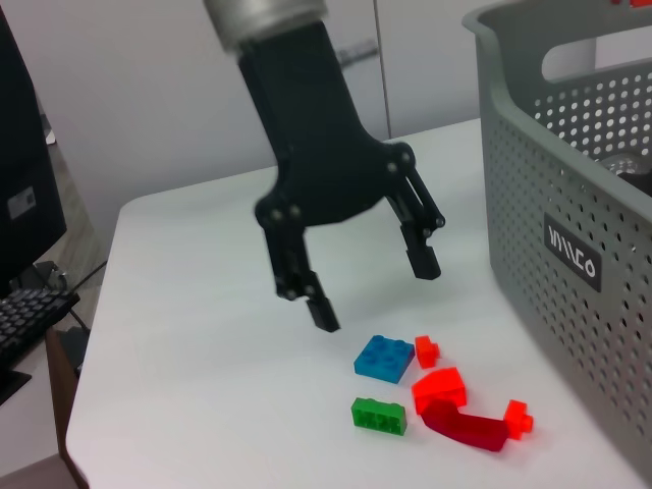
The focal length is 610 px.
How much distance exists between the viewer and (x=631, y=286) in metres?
0.28

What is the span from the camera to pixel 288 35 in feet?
1.06

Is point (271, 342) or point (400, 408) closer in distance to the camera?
point (400, 408)

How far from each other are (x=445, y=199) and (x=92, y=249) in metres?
1.82

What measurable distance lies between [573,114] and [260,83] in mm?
267

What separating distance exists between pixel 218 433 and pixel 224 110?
45.2cm

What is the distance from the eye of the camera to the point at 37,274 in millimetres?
1398

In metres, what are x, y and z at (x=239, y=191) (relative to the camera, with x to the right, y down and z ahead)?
(-0.106, -0.064, 0.708)

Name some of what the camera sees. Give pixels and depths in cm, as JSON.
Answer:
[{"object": "keyboard", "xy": [31, 317], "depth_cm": 88.6}, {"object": "storage bin", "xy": [530, 195], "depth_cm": 35.9}]

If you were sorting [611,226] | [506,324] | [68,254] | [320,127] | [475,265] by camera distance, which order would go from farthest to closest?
[68,254]
[475,265]
[506,324]
[320,127]
[611,226]

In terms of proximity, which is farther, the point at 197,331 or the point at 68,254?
the point at 68,254

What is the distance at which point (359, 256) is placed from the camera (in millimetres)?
547

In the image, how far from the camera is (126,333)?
0.51 meters

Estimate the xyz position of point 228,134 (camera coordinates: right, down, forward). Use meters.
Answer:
(-0.127, -0.138, 0.758)

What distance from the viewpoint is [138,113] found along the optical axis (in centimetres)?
73.2

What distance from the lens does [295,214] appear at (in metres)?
0.34

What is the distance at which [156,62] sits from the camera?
0.71m

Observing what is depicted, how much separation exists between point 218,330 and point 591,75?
1.128 ft
